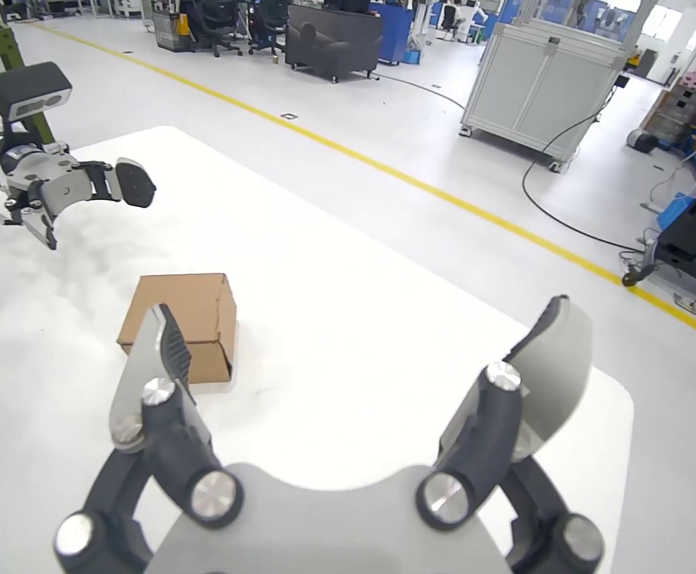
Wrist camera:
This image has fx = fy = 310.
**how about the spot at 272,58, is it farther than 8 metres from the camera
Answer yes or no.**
no

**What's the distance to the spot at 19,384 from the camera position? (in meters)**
0.29 metres

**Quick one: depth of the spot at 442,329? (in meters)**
0.41 metres

